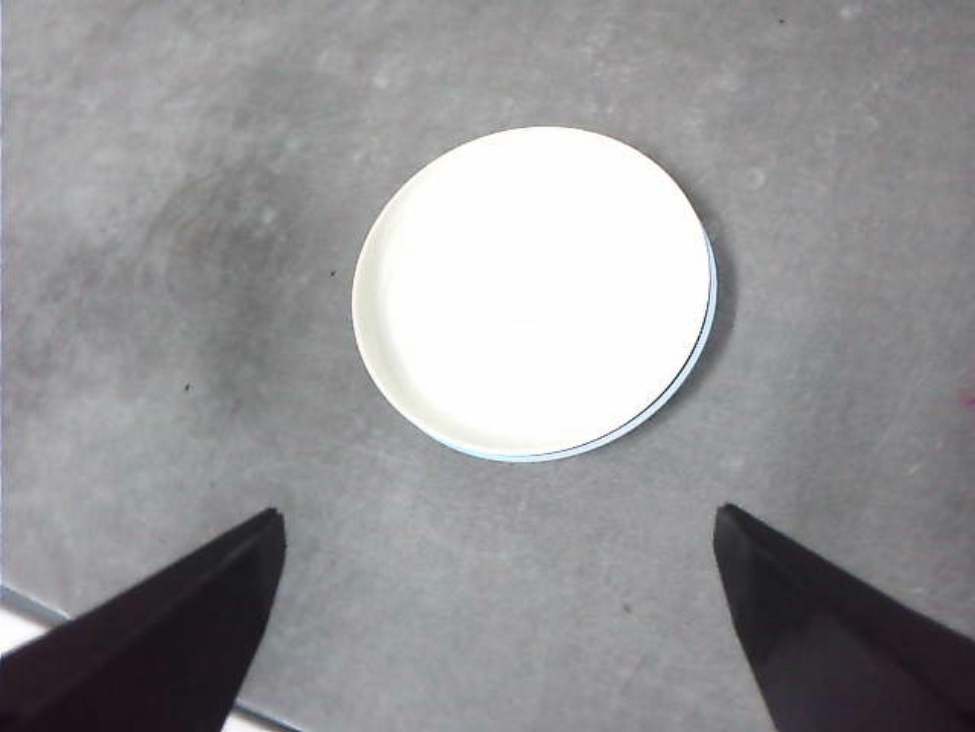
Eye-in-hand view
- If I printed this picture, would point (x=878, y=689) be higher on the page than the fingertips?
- no
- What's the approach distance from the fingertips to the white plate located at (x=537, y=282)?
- 30.3 centimeters
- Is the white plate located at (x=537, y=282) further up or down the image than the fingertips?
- up
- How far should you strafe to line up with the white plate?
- right 2.3 centimeters
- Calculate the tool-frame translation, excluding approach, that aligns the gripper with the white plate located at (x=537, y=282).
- right 2.3 centimeters and down 3.3 centimeters
